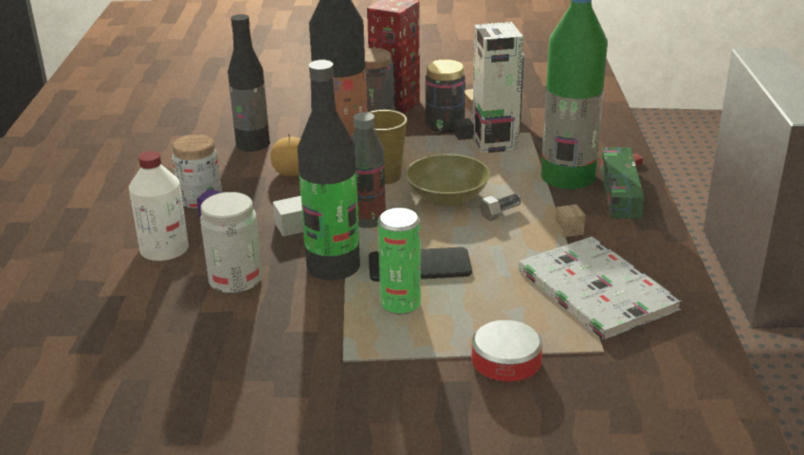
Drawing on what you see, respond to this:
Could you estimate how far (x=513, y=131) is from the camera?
1.696 metres

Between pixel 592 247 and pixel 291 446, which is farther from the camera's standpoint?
pixel 592 247

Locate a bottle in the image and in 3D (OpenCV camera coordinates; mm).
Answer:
[328,184], at (-96, -56, 1306)

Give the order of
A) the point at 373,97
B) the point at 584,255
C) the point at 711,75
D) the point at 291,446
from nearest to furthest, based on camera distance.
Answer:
the point at 291,446 → the point at 584,255 → the point at 373,97 → the point at 711,75

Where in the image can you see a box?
[621,183]

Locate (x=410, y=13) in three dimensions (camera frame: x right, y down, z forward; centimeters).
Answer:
(1.4, -38.1, 178.7)

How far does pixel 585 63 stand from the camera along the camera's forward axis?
4.880ft

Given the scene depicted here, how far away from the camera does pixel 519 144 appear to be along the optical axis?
173.6cm

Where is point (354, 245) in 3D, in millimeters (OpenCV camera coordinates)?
(-66, 25, 1374)

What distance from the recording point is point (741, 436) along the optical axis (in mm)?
1106

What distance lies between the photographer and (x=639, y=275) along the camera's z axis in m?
1.353

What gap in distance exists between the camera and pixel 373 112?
5.302 feet

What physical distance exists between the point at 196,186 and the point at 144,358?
0.371 meters

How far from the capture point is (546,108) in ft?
5.125

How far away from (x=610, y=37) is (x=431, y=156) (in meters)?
2.413

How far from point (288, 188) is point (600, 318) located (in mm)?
586

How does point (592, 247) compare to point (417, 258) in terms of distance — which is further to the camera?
point (592, 247)

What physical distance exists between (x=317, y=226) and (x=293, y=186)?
0.298 m

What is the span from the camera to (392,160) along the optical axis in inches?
62.82
